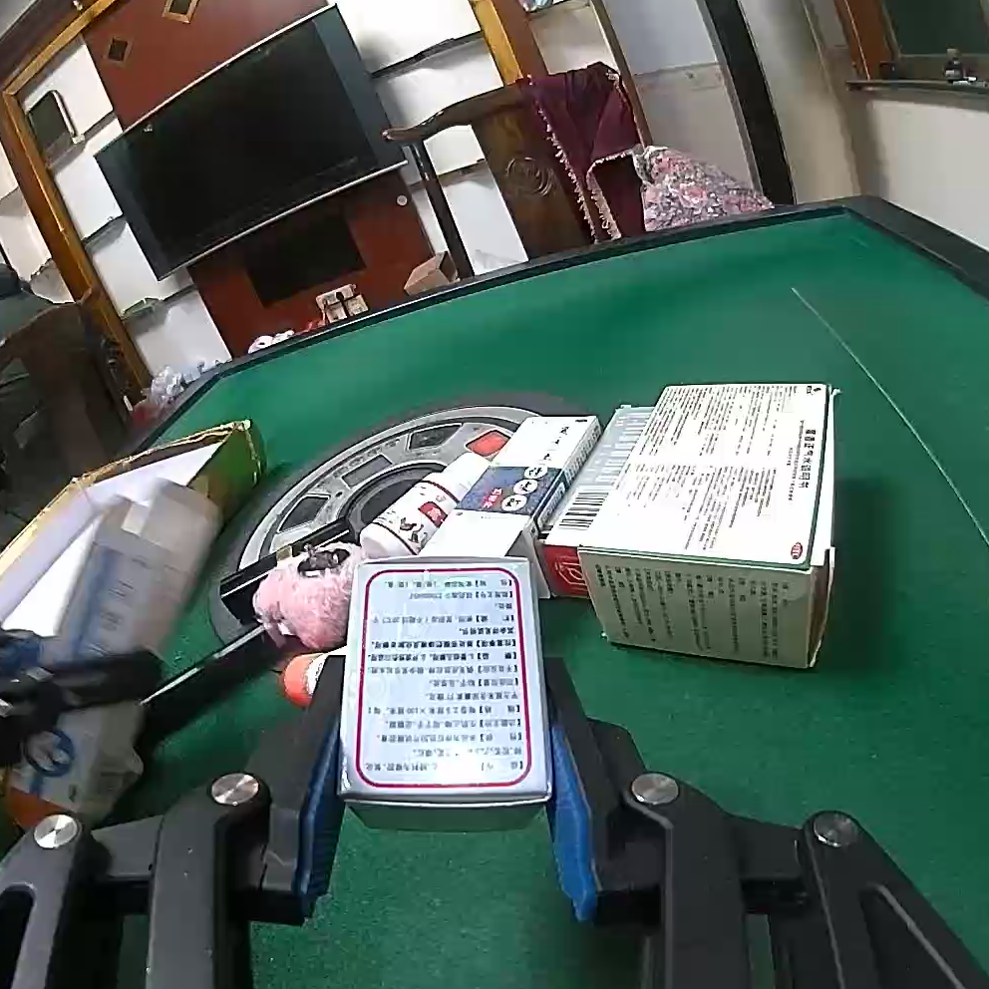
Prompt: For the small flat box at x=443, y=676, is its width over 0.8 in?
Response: Yes

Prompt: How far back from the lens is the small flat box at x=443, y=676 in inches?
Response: 3.9

